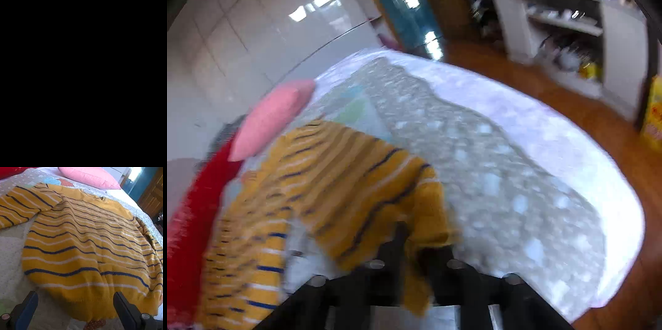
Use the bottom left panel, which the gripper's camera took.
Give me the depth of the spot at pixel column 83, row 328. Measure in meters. 0.167 meters
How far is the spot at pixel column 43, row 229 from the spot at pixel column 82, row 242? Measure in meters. 0.079 meters
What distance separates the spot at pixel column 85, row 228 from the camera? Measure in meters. 0.282 meters
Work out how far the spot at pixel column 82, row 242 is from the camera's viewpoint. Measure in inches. 8.3 inches
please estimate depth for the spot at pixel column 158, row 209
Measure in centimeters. 216.6 centimeters
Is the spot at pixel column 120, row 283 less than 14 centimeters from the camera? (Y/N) N
